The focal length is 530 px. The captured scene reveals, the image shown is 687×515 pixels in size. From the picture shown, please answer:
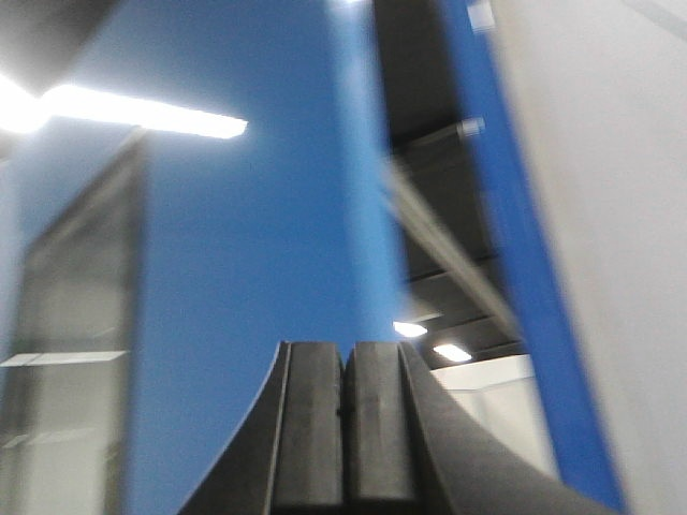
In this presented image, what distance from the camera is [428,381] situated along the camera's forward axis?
0.342ft

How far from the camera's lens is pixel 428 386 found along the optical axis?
0.333 feet

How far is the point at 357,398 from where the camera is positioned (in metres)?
0.099

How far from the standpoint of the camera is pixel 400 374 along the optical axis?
10.5cm

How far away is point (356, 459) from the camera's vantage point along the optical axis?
86 millimetres

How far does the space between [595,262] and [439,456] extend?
65.0cm

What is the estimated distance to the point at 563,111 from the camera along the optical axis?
2.383ft

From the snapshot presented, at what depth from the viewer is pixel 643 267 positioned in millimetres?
623

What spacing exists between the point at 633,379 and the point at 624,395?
2.1 cm

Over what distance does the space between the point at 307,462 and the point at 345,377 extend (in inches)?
0.93

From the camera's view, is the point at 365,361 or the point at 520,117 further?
the point at 520,117

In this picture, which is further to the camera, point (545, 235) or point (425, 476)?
point (545, 235)

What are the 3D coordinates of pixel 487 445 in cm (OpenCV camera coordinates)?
(2.3, 3.3, 8.5)

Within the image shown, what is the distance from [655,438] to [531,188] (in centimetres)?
32.5

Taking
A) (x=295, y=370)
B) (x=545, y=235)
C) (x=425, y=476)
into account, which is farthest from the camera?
(x=545, y=235)

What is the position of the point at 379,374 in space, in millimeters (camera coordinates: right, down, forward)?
(7, 27, 104)

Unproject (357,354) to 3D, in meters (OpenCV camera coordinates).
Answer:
(0.003, 0.024, 0.110)

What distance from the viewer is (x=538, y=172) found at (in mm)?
723

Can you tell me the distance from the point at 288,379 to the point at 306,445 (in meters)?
0.017

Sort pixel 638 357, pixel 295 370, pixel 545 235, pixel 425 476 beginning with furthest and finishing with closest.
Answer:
1. pixel 545 235
2. pixel 638 357
3. pixel 295 370
4. pixel 425 476

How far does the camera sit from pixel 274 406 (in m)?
0.096

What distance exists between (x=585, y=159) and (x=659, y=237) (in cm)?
13.5

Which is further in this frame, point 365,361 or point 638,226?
point 638,226
